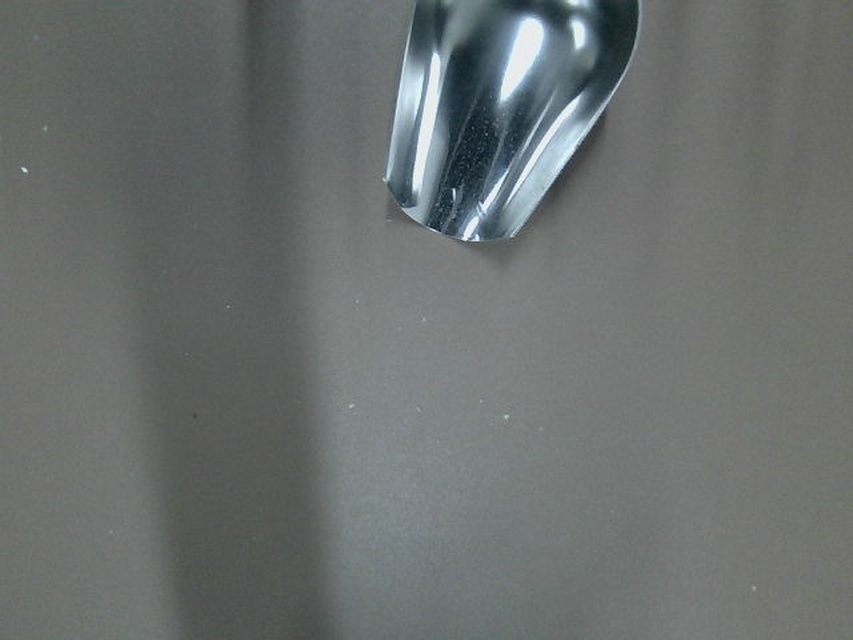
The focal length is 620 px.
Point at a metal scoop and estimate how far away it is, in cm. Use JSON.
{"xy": [508, 80], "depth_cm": 28.3}
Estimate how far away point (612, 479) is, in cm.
33.6
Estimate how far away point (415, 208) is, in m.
0.303
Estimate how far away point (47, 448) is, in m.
0.327
